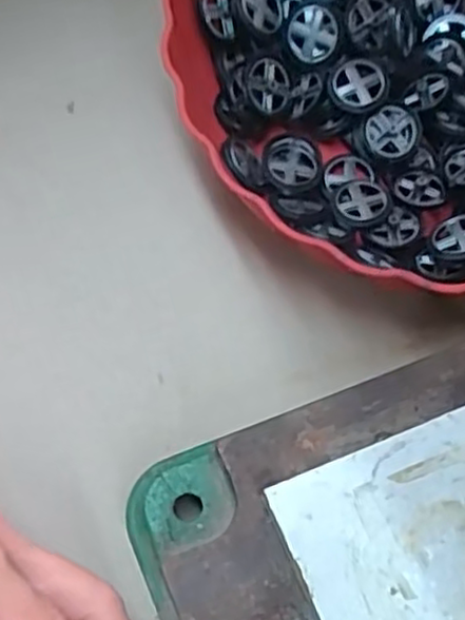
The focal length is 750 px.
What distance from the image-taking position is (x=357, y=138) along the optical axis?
371mm

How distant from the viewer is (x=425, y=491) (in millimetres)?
258

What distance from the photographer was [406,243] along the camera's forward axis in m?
0.347

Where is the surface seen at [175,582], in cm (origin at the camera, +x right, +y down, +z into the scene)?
(-2.0, 9.7, 25.4)

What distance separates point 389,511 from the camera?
0.255 metres

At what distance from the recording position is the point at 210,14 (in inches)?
14.72

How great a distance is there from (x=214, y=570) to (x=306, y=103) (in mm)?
226

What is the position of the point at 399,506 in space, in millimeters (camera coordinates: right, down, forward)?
(59, 70, 256)

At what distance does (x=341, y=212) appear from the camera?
0.351 m

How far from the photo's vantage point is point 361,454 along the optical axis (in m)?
0.264

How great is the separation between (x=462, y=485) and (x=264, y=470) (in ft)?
0.235

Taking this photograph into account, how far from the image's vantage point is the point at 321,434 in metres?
0.279

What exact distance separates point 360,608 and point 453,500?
2.03 inches

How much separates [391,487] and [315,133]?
18.7 cm

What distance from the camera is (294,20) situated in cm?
38.0

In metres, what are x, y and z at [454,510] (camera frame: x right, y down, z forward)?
(0.079, 0.071, 0.255)
